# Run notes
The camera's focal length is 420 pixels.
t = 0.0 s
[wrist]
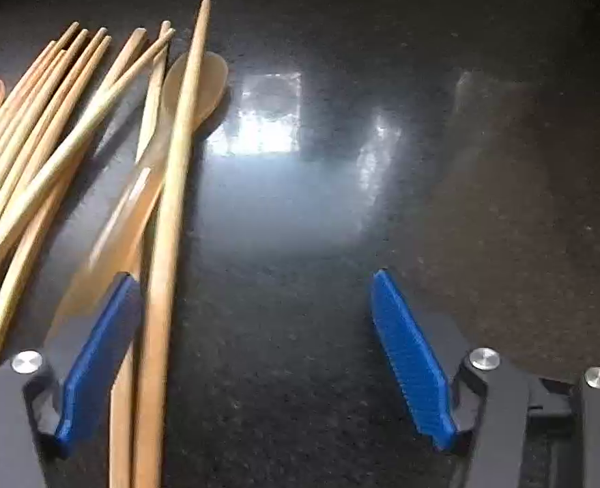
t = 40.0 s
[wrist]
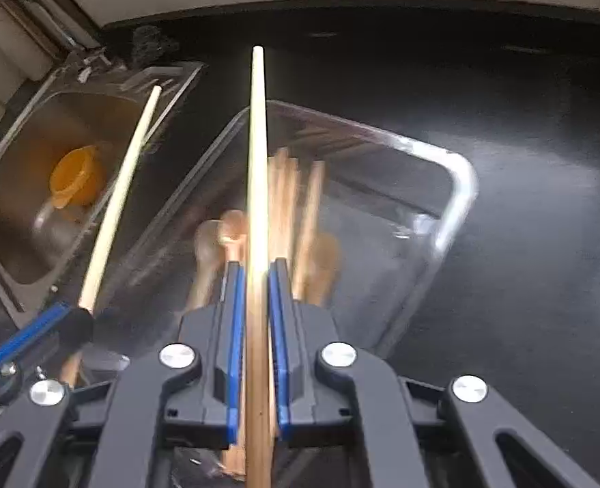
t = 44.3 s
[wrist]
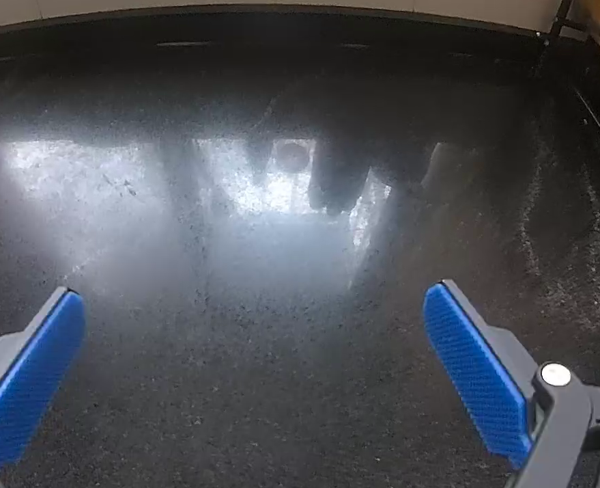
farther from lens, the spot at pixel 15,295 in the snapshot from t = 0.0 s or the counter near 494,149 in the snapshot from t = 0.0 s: the counter near 494,149 in the snapshot from t = 0.0 s
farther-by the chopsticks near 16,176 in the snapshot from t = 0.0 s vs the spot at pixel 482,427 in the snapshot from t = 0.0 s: 74 mm
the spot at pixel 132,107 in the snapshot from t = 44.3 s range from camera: 353 mm
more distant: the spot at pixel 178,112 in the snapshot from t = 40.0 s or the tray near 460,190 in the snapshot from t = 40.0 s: the spot at pixel 178,112 in the snapshot from t = 40.0 s
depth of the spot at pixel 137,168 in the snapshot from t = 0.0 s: 140 mm
